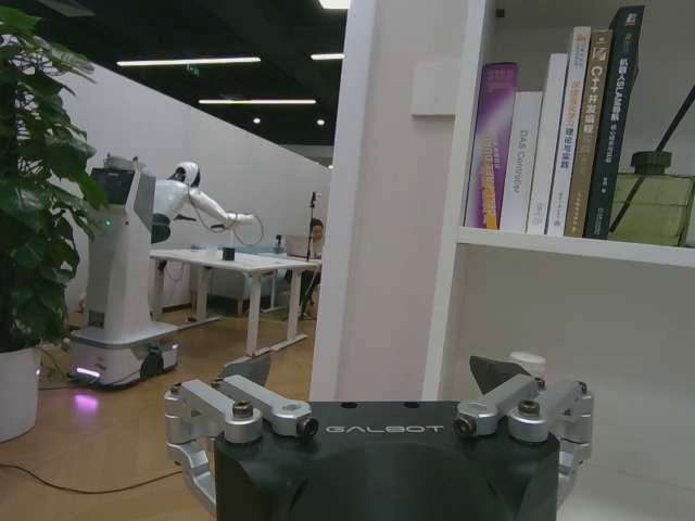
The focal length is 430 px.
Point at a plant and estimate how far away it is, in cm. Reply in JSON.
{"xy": [45, 151], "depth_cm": 171.3}
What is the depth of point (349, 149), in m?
0.775
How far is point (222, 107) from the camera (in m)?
6.939
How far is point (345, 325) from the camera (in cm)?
80.9
